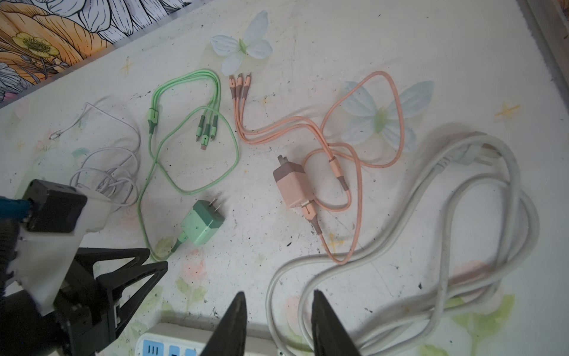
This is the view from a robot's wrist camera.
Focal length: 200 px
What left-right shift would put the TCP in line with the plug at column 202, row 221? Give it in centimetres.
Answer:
Estimate: 10.4 centimetres left.
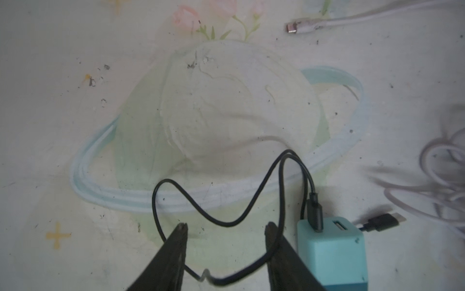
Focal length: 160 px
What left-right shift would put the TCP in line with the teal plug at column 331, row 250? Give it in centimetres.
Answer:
Estimate: 7.6 centimetres right.
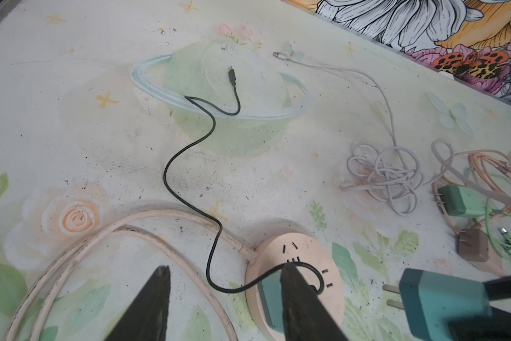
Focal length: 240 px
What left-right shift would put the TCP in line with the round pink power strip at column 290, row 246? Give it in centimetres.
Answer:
Estimate: 6.7 centimetres right.
